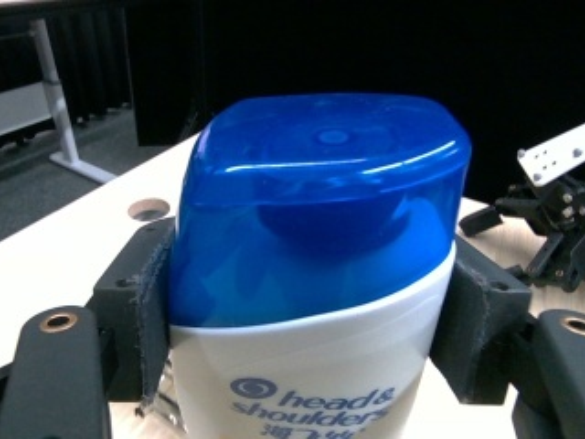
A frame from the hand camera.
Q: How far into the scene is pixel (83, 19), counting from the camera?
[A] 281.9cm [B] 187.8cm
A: B
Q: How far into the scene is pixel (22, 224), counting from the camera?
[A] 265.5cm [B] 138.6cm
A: B
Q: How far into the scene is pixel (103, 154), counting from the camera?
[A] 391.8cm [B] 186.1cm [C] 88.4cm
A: B
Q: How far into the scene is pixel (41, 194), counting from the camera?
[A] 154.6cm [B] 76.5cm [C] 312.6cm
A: A
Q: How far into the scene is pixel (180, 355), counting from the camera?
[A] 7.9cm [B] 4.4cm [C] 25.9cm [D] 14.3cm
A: A
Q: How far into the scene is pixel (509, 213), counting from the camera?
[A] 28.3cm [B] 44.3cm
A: B
